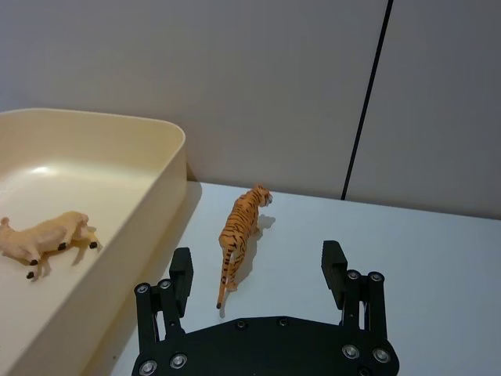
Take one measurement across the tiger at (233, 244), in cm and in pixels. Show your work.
Real size ≈ 2.6 cm
Opposite edges: (218, 238), (246, 249)
Size in the image = √((246 − 218)² + (249 − 238)²) = 30 px
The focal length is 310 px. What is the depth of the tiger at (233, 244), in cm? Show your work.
Depth = focal length × real size ÷ size in the image = 310 × 2.6 ÷ 30 = 26.9 cm
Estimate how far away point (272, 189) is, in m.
0.410
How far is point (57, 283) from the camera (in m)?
0.283
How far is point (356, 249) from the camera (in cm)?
33.0
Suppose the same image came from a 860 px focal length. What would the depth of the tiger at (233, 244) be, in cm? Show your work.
Depth = focal length × real size ÷ size in the image = 860 × 2.6 ÷ 30 = 74.5 cm
